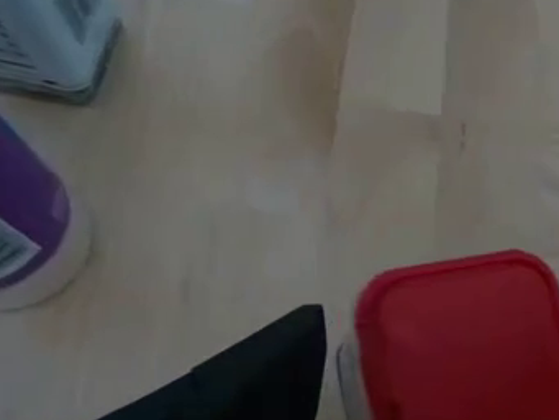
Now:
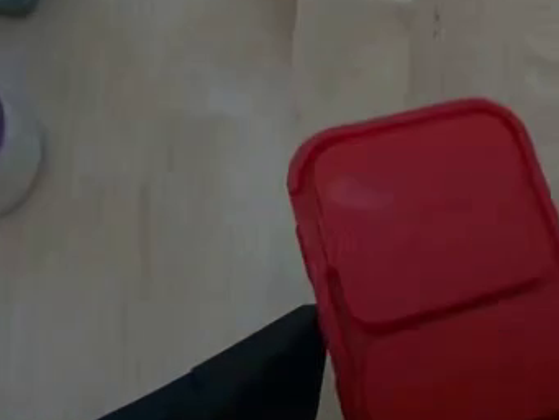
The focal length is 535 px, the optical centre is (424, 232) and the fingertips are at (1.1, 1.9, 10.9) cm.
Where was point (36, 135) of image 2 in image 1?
[87, 218]
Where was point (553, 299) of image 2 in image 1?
out of view
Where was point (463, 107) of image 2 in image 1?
[504, 258]
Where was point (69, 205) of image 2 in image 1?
[115, 291]
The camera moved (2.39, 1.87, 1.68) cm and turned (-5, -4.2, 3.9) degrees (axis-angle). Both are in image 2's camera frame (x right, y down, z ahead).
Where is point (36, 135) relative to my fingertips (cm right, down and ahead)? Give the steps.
Match in image 1: (87, 218)
Lens distortion: small
Corrected for the turn = (87, 218) rotated by (5, 4.2, -3.9) degrees = (136, 194)
Shift in x = 136 - 36 = 100 px
Pixels from centre = 136 - 424 = -288 px
Depth = (focal length * move right - pixels from centre * move ahead) / shift = (535 * 2.39 - (-288) * 1.68) / 100 = (1278.65 - (-483.84)) / 100 = 1762.49 / 100 = 17.6 cm
Right of the camera = (x - centre x) * depth / focal length = (36 - 424) * 17.6 / 535 = -12.8 cm
Down from the camera = (y - centre y) * depth / focal length = (135 - 232) * 17.6 / 535 = -3.2 cm
Offset = (right, down, depth) - fingertips = (-12.8, -3.2, 17.6) - (1.1, 1.9, 10.9) = (-13.9, -5.1, 6.7) cm
Would closing now pinch that exact spot? no
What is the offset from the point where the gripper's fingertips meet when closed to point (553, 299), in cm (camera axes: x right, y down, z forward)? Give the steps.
Match in image 1: out of view, so can't triangulate
Depth ~ 9.2 cm
Right of the camera = (x - centre x) * depth / focal length = (553 - 424) * 9.2 / 535 = 2.2 cm
Down from the camera = (y - centre y) * depth / focal length = (299 - 232) * 9.2 / 535 = 1.2 cm
Offset = (right, down, depth) - fingertips = (2.2, 1.2, 9.2) - (1.1, 1.9, 10.9) = (1.1, -0.7, -1.7) cm
Would closing now pinch that exact spot? maybe
